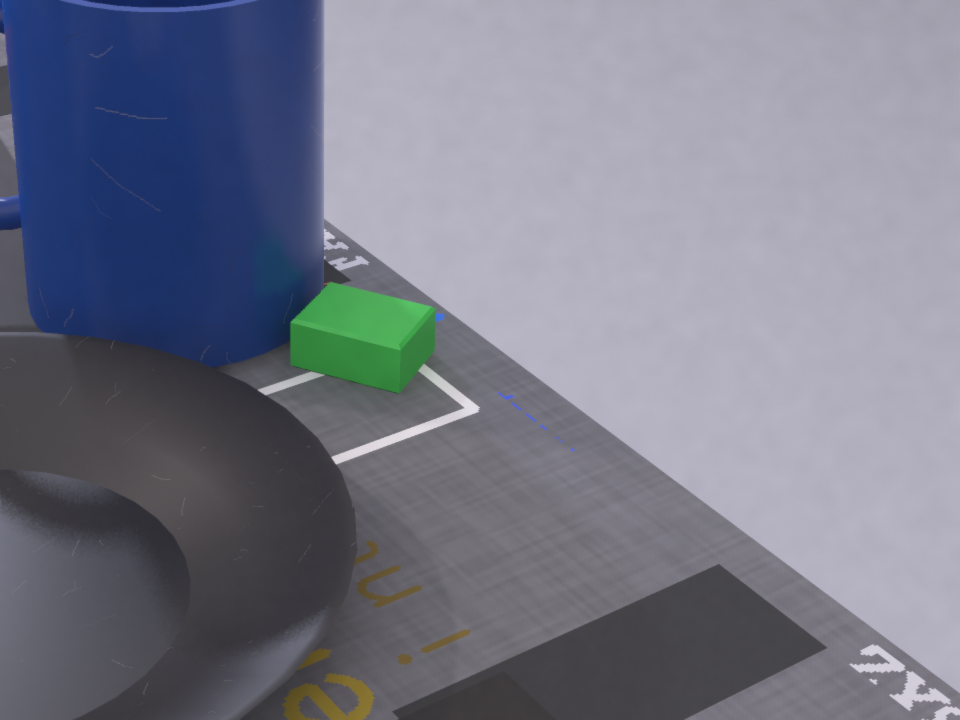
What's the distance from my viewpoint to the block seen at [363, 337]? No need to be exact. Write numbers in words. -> fifty-eight centimetres
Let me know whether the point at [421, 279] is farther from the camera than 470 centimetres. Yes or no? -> no
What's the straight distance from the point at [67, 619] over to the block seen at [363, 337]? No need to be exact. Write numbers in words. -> thirteen centimetres
